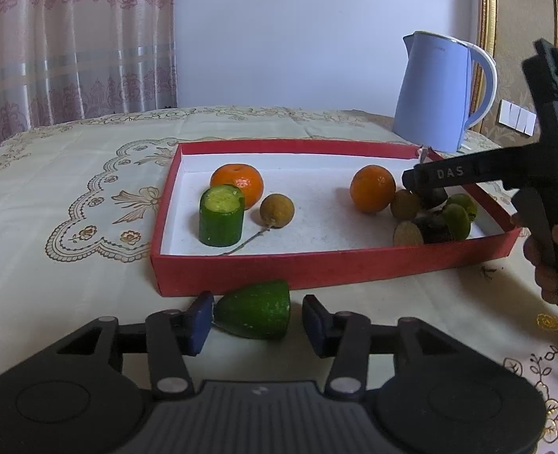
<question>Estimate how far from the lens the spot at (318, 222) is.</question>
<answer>24.7 centimetres.</answer>
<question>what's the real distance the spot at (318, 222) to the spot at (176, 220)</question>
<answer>11.8 centimetres.</answer>
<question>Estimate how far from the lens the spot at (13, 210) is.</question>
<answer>22.3 centimetres.</answer>
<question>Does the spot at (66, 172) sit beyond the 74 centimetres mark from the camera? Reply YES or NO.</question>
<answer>NO.</answer>
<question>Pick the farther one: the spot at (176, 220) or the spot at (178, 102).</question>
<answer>The spot at (178, 102).</answer>
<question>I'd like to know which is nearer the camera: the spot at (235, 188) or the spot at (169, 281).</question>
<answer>The spot at (169, 281).</answer>
